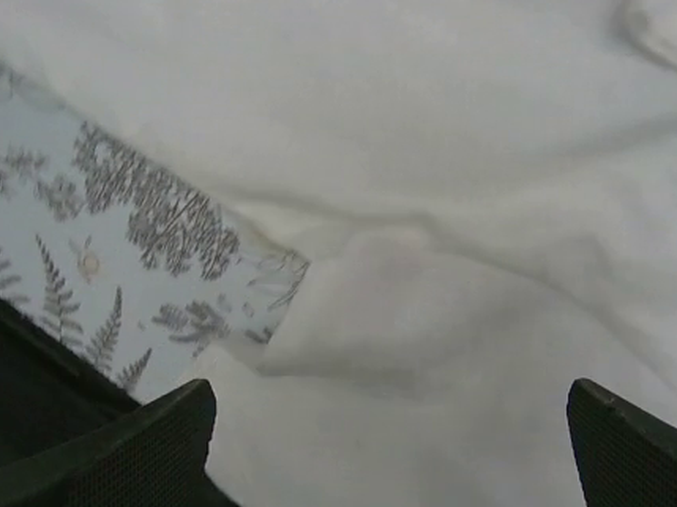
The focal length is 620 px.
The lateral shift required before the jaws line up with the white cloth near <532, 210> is 4.8 centimetres right.
